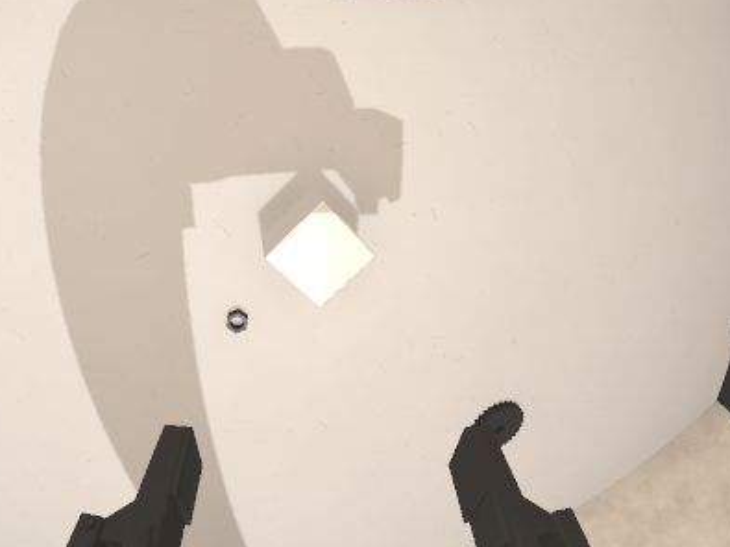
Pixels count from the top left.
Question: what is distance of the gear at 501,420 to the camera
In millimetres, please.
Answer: 347 mm

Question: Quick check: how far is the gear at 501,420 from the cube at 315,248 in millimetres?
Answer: 254 mm

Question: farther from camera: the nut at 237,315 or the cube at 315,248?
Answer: The nut

